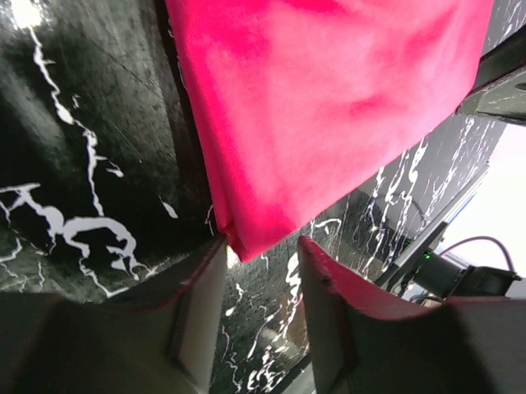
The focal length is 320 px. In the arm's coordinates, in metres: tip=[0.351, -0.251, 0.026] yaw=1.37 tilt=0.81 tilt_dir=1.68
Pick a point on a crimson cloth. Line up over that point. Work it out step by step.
Crimson cloth: at (311, 92)
Spot straight below the gripper: (260, 241)
Error right in the picture ≈ 0.026 m
Error up in the picture ≈ 0.064 m
Picture right, in the arm's axes = (cos(yaw), sin(yaw)) = (cos(1.37), sin(1.37)) = (0.199, 0.980)
Picture up, in the arm's axes = (-sin(yaw), cos(yaw)) = (-0.980, 0.199)
Move = error right · picture right + error up · picture up = 0.026 · (0.199, 0.980) + 0.064 · (-0.980, 0.199) = (-0.058, 0.038) m
Target = tip + move = (0.351, -0.251) + (-0.058, 0.038) = (0.293, -0.213) m
Distance to move = √((-0.058)² + 0.038²) = 0.069 m
Lined up before the move (within 0.02 m)? 0.069 ≥ 0.02, so no
